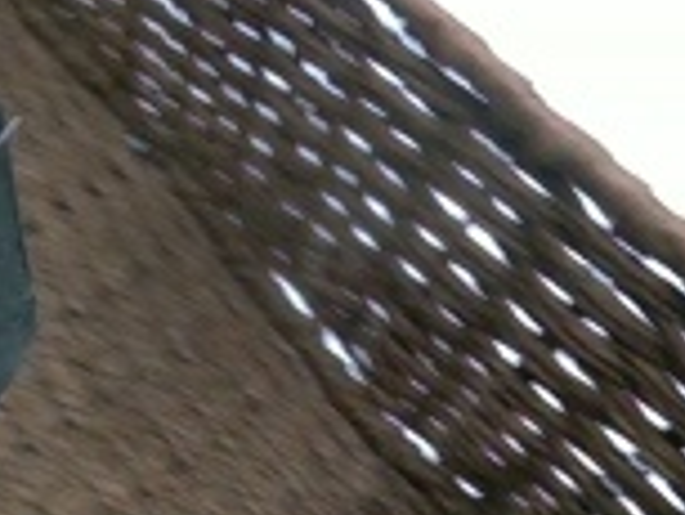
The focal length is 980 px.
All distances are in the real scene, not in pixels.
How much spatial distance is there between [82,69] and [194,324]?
0.294 ft

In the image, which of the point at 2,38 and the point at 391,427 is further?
the point at 2,38

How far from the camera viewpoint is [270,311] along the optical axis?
26.8 cm

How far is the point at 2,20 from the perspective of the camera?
301 millimetres

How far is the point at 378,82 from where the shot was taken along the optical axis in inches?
7.80

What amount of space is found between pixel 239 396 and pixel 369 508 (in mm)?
44

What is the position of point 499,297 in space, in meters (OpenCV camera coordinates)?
(0.032, 0.008, 0.202)

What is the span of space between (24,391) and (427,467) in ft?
0.338

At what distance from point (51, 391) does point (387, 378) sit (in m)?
0.084

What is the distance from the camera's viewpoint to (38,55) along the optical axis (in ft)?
0.975

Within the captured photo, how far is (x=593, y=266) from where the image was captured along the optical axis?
0.584 feet

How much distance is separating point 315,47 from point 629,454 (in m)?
0.106

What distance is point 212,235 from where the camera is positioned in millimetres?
276

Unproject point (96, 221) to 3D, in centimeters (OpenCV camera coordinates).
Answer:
(-6.9, -1.0, 27.1)

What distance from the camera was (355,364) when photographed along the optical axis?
25.6cm

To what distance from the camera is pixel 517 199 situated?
0.185m

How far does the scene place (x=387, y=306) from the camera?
234 millimetres

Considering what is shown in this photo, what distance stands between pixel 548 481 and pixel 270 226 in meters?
0.096

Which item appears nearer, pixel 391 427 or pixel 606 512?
pixel 606 512

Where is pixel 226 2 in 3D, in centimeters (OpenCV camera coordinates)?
(-2.7, -5.9, 22.5)

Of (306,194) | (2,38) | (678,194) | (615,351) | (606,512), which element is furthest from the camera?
(678,194)

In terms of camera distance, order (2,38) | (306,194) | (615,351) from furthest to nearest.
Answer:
1. (2,38)
2. (306,194)
3. (615,351)
